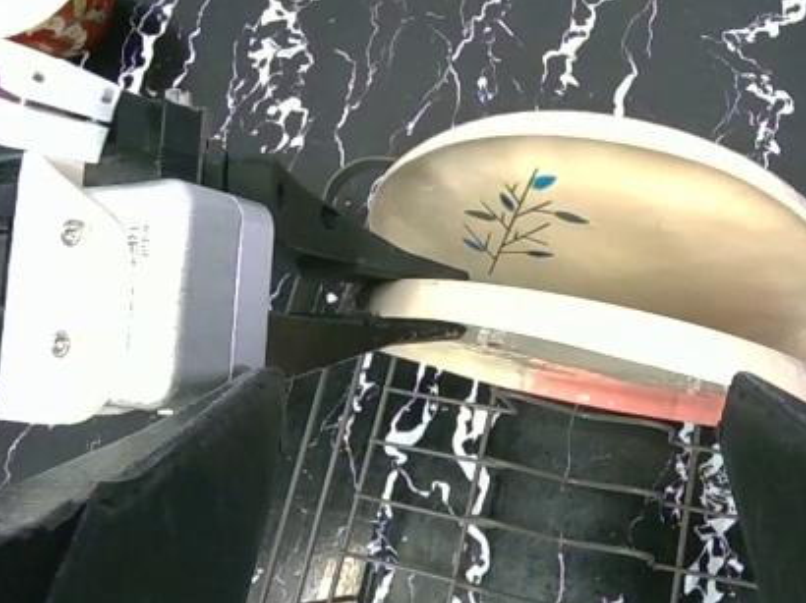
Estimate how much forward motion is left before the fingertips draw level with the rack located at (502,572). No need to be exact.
67mm
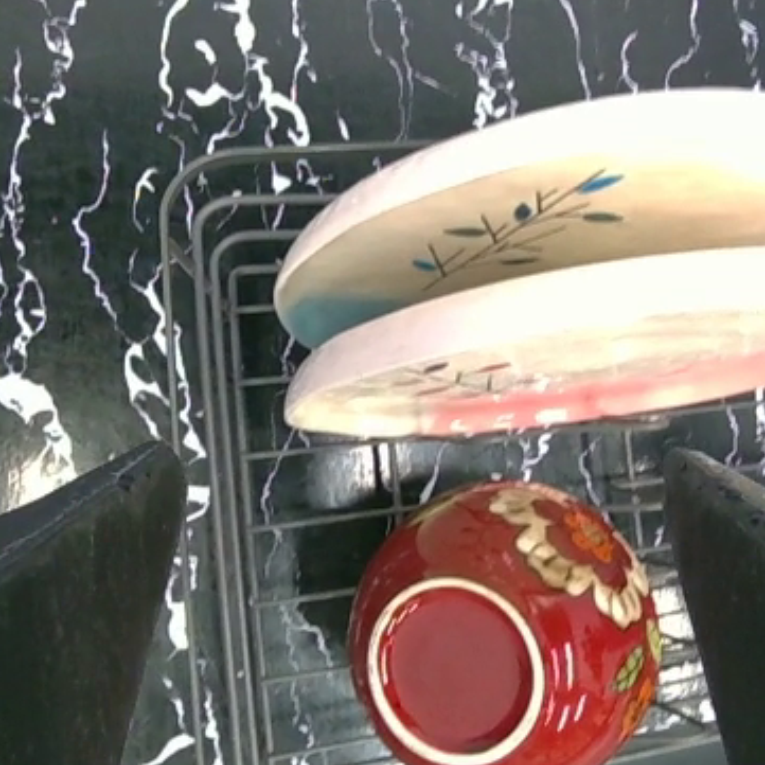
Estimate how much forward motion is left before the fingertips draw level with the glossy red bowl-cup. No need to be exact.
23mm
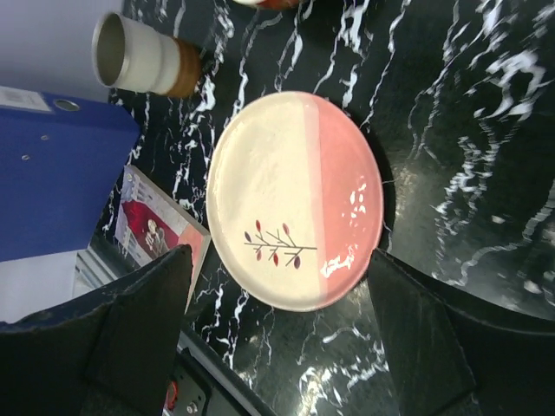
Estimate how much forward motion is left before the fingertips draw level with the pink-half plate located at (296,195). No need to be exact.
142mm
